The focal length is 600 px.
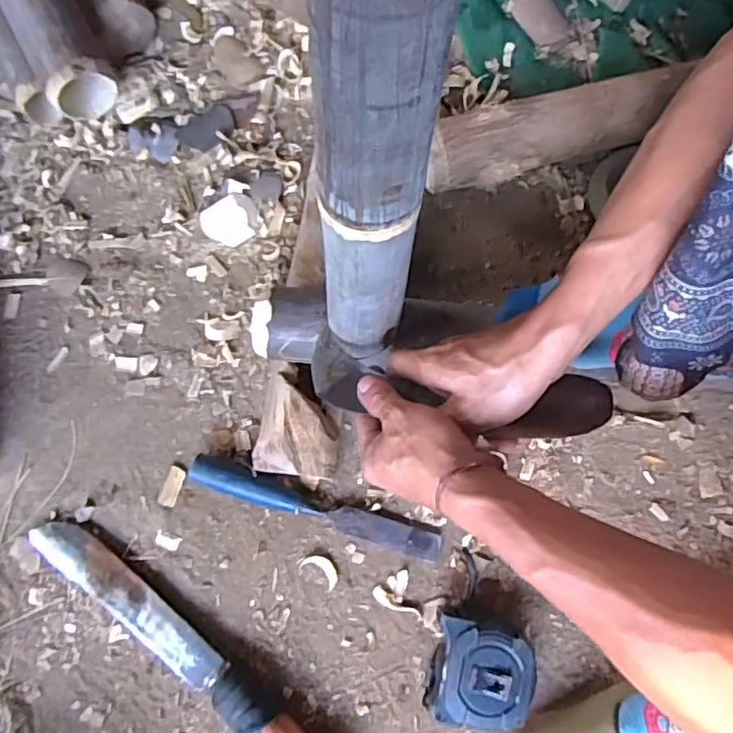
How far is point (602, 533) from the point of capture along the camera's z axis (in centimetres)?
31.8

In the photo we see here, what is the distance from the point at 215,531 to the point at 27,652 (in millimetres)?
186

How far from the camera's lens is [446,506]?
34.8cm

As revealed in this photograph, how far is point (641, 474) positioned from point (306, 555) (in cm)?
31.0

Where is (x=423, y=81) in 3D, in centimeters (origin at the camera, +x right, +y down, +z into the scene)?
(2.2, -10.8, 22.9)

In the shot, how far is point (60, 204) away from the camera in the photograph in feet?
2.090

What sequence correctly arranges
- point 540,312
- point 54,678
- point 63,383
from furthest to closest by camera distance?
1. point 63,383
2. point 54,678
3. point 540,312

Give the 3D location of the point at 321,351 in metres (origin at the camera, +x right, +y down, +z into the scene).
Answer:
(-0.034, -0.012, 0.469)

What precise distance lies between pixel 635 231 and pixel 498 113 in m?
0.262

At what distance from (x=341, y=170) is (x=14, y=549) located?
48.1cm

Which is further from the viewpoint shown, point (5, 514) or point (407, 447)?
point (5, 514)

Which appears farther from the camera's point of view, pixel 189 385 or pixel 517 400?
pixel 189 385

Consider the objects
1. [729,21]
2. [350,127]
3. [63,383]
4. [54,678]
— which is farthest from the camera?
[729,21]

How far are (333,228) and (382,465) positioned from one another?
0.152m

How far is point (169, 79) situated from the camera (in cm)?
65.4

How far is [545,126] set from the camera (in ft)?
1.796

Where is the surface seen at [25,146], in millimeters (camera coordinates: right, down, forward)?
(-366, -237, 661)

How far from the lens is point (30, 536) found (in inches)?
21.68

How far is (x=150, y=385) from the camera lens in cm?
58.4

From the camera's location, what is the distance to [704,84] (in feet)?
1.060

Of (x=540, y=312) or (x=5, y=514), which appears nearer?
(x=540, y=312)

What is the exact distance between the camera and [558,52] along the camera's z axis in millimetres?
624

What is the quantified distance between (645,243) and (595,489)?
0.901 feet
